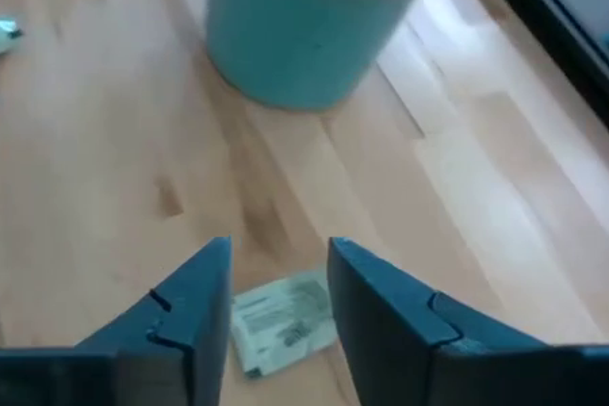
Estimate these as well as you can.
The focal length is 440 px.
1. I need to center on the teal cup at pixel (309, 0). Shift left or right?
right
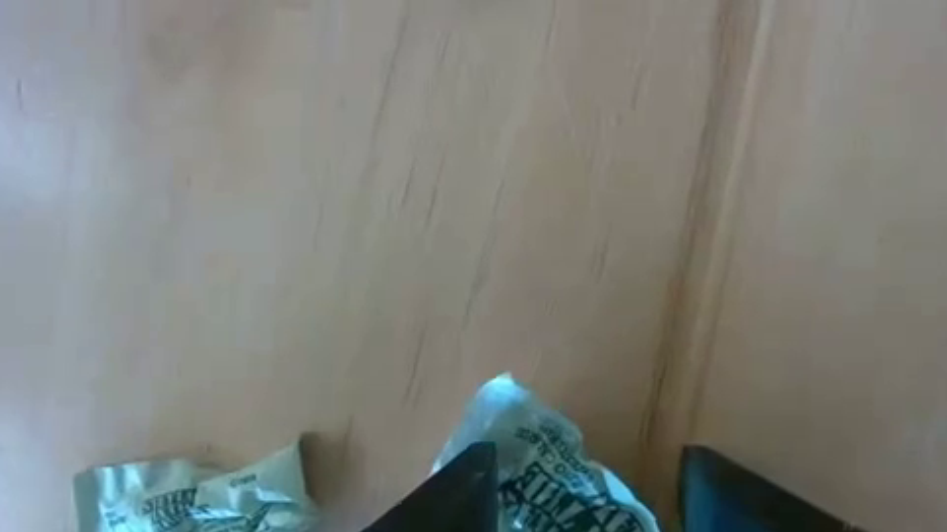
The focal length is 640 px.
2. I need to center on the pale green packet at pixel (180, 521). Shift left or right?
left
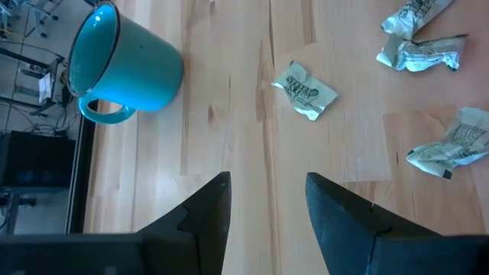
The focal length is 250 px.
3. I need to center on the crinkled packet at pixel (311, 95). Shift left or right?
right
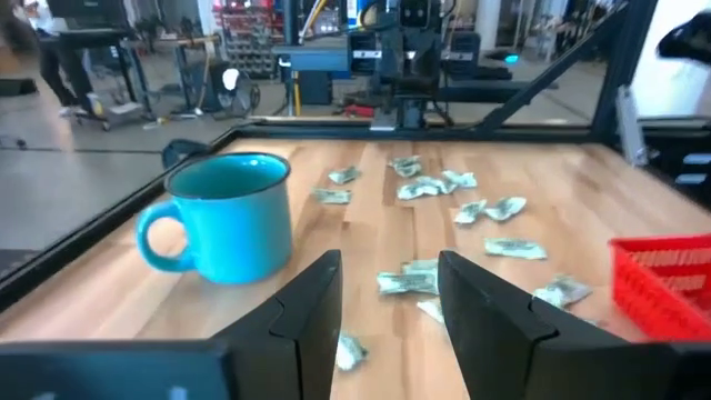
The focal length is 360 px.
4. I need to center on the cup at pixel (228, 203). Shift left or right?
left
